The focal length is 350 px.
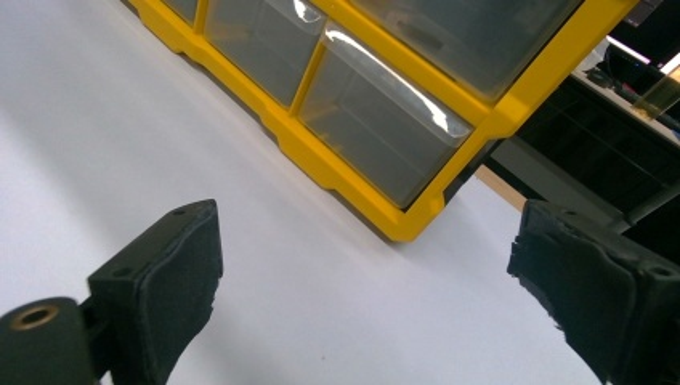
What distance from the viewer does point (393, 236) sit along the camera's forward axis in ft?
0.832

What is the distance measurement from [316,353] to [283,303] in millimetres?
32

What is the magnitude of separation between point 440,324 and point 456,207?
0.143m

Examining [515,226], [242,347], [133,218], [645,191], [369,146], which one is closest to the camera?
[242,347]

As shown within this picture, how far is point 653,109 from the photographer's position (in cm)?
101.8

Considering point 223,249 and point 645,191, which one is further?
point 645,191

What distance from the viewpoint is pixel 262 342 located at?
0.175m

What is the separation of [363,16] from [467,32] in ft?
0.215

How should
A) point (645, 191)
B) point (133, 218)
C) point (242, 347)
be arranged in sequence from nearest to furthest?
point (242, 347) < point (133, 218) < point (645, 191)

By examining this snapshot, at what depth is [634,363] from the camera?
0.062 metres

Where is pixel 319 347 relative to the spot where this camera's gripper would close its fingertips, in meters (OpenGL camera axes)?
(-0.019, -0.077, -0.075)

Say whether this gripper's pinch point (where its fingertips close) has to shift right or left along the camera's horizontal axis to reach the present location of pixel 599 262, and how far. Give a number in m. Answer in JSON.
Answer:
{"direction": "right", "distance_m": 0.043}

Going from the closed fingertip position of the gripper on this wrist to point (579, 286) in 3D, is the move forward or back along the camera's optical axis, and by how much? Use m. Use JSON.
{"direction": "back", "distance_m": 0.038}

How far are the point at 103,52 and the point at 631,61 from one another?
154.4cm

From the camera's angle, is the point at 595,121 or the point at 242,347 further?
the point at 595,121

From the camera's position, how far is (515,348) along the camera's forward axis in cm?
25.0

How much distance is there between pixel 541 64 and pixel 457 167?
69mm

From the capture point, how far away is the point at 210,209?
90mm

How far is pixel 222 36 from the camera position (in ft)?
0.962

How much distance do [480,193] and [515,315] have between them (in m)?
0.152

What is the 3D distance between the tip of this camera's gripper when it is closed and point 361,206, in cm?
14.7

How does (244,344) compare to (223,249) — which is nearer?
(244,344)

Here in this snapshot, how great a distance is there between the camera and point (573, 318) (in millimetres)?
76

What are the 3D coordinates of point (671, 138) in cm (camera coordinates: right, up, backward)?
(88.0, 14.2, -92.0)

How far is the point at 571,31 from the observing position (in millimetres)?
160

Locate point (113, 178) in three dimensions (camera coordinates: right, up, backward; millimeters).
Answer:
(-132, 8, -202)

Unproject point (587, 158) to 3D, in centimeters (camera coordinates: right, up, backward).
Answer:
(100.3, 13.8, -139.8)
